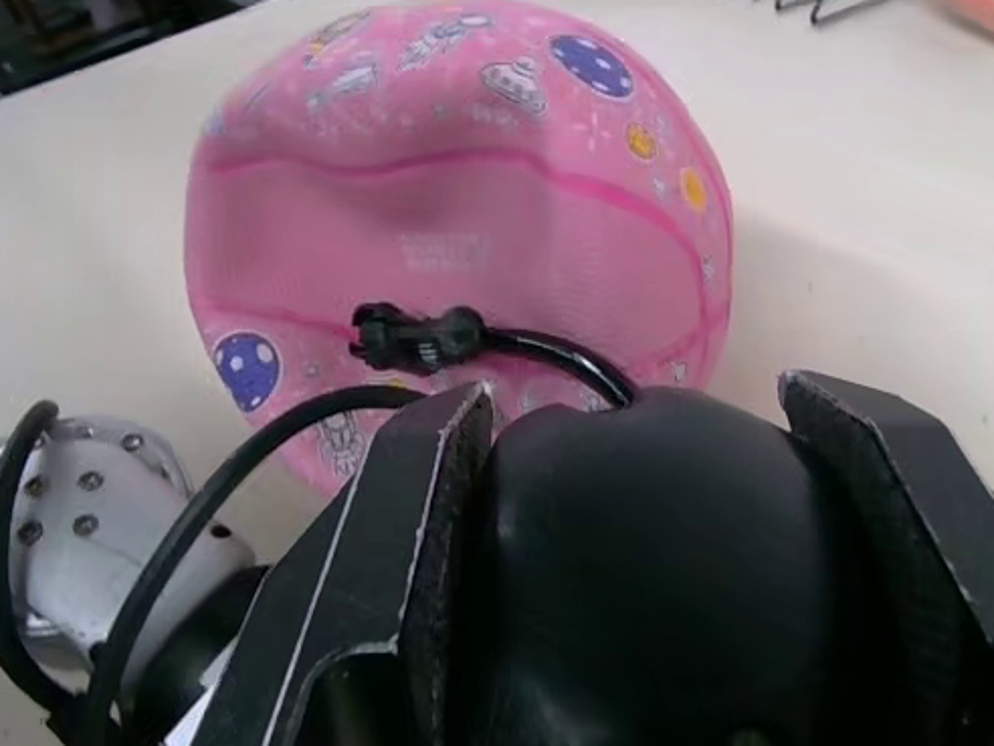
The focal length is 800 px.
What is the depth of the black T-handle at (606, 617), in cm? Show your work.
Physical span ≈ 3.6 cm
Edge pixels: (457, 617), (883, 617)
Span in pixels = 883 − 457 = 426 px
Distance = focal length × physical span / span in pixels = 800 × 3.6 / 426 = 6.8 cm
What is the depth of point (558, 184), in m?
0.194
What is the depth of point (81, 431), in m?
0.221
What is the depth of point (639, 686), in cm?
6.1
